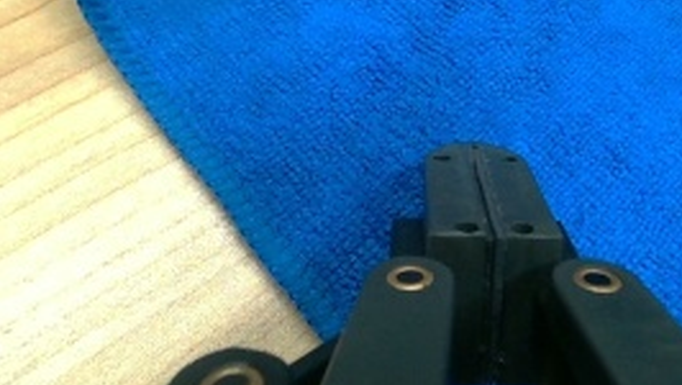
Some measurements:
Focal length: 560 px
estimated 3D distance, the towel near (539, 16) to the spot at (532, 342): 10.7 centimeters
the towel near (539, 16) depth from viewpoint: 15.1 centimeters
the spot at (532, 342) distance to camera: 7.8 centimeters
the spot at (91, 11) depth value: 11.7 centimeters
the spot at (247, 170) vs the spot at (642, 155) nearer: the spot at (247, 170)
camera depth of the spot at (434, 286): 6.9 centimeters
depth to the spot at (273, 83): 11.8 centimeters
